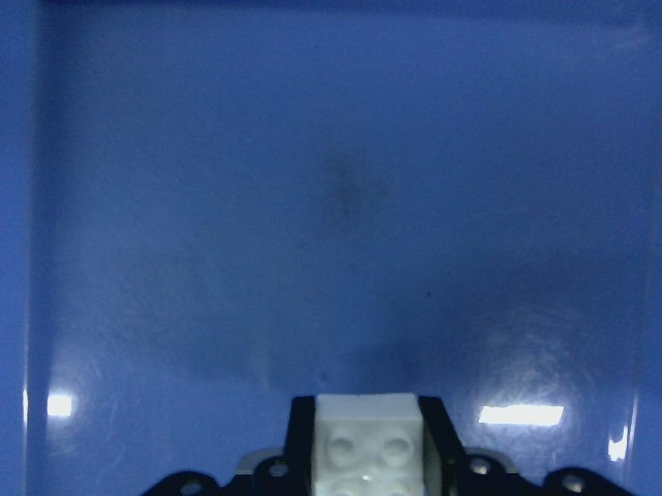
Prompt: Out of the spot at pixel (521, 157) and the spot at pixel (398, 440), which one is the farther away?
Response: spot at pixel (521, 157)

Prompt: camera to the spot at pixel (614, 257) distance pls
In millimetres, please.
Response: 165

Prompt: what's the real distance the spot at pixel (614, 257) to the spot at pixel (266, 278)
In millimetres, please.
Response: 121

Prompt: How far is the spot at pixel (266, 278) from me, looking through this camera, in millimetres?
Response: 168

Prompt: What's the camera depth reading for the spot at pixel (457, 373), in millimetres?
Response: 169

Prompt: Let me know the depth of the spot at pixel (430, 369). In millimetres, please.
Response: 169

Prompt: Distance of the spot at pixel (381, 115) from the lens, in millimetres?
Response: 164

Prompt: How long would a straight line from the spot at pixel (381, 115) to the spot at pixel (457, 373) be, in millimetres?
Response: 94

